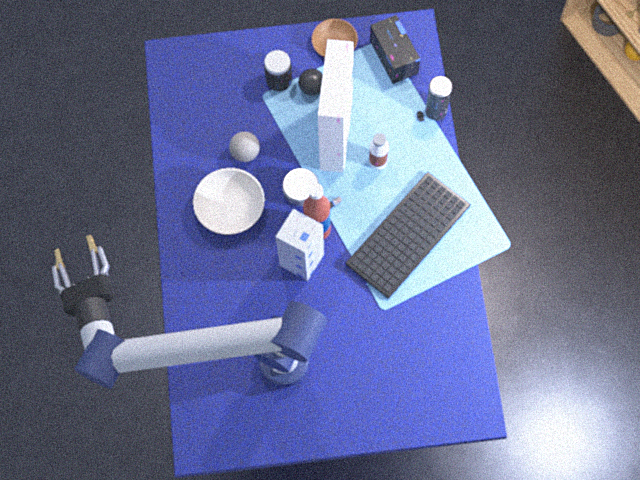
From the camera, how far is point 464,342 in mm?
2553

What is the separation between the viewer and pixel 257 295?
260.0cm

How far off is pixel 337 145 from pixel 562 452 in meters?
1.245

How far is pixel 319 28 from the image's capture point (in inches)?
110.93

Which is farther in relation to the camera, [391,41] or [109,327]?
[391,41]

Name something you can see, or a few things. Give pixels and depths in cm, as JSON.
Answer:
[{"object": "box", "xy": [394, 49], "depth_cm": 272.8}, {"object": "jar", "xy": [278, 71], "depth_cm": 268.9}]

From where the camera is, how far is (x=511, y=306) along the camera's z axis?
3398mm

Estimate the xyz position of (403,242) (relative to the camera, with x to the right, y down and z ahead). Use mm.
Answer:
(191, 6, 2618)

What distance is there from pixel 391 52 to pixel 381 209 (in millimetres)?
382

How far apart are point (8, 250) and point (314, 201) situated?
1396mm

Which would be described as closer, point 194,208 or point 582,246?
point 194,208

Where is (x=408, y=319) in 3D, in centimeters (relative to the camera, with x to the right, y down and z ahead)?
(19.9, 17.9, 257.4)

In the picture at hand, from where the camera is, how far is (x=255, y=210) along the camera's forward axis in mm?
2657

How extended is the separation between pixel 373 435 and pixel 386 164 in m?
0.644

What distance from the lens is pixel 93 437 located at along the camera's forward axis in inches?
129.21

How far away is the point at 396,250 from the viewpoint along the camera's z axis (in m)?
2.611

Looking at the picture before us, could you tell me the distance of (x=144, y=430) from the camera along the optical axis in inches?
129.39

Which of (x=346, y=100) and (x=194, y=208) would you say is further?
(x=194, y=208)
